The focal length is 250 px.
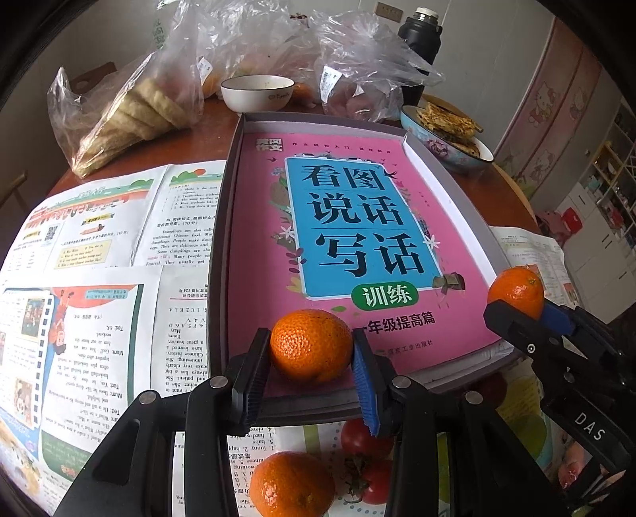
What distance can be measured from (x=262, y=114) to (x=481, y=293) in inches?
11.84

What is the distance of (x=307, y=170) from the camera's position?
23.2cm

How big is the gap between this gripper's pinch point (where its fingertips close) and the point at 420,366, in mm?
73

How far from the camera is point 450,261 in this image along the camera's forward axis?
19.3 centimetres

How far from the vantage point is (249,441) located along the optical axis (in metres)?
0.109

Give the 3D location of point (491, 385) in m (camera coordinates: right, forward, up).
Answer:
(0.117, 0.117, -0.075)

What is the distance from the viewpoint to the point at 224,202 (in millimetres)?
161

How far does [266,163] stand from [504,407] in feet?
1.034

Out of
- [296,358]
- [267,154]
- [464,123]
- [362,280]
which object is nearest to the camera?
[296,358]

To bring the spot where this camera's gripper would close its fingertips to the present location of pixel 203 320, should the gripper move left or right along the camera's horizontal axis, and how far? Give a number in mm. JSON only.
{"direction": "left", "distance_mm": 70}

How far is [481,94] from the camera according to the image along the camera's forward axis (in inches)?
32.72

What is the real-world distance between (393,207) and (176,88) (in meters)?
0.330

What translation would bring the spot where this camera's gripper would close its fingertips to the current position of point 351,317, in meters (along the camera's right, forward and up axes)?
(0.024, 0.019, 0.006)

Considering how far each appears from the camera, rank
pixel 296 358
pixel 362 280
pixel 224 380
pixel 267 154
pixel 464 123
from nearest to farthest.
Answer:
pixel 224 380 < pixel 296 358 < pixel 362 280 < pixel 267 154 < pixel 464 123

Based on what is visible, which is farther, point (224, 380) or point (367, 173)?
point (367, 173)

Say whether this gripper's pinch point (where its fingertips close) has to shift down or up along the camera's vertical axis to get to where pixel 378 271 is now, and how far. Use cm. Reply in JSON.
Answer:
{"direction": "up", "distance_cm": 3.5}

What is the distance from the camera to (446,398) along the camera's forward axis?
0.227 ft

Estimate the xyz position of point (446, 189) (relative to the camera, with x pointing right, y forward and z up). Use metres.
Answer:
(0.149, 0.234, 0.092)

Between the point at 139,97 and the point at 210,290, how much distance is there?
313mm

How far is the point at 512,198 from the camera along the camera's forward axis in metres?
0.349

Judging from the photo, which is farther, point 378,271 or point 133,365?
point 378,271

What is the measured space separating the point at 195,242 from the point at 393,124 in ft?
1.333

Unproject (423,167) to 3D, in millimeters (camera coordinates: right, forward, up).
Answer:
(139, 267, 132)

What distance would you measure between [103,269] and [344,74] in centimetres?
38.6

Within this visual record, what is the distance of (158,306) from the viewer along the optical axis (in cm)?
14.2

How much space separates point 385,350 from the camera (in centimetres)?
14.1

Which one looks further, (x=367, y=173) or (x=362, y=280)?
(x=367, y=173)
